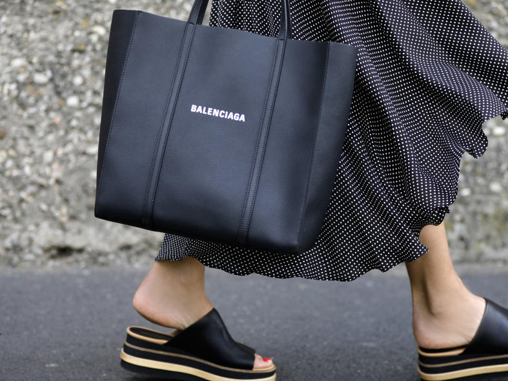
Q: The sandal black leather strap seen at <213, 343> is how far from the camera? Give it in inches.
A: around 63.0 in
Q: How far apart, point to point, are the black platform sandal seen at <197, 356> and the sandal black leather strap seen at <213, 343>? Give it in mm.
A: around 40 mm
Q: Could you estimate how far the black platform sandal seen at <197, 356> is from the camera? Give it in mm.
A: around 1614 mm
